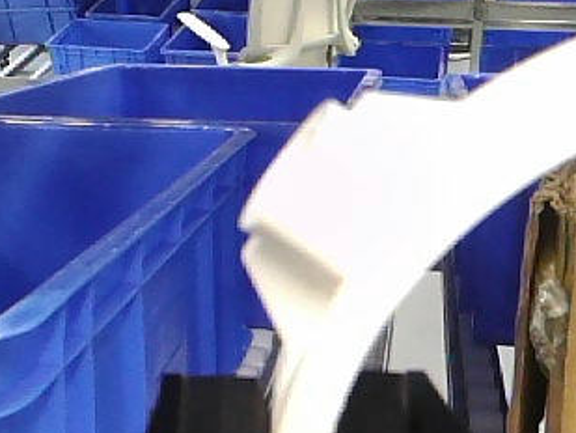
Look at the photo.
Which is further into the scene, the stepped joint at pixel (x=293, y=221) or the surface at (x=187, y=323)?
The surface at (x=187, y=323).
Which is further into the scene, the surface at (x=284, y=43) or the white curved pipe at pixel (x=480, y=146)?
The surface at (x=284, y=43).
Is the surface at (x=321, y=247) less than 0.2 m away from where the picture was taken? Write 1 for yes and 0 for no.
1
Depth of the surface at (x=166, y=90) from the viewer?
1.034 m.
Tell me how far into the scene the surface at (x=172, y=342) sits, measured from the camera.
0.509 m.
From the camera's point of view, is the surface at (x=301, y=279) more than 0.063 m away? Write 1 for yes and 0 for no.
1
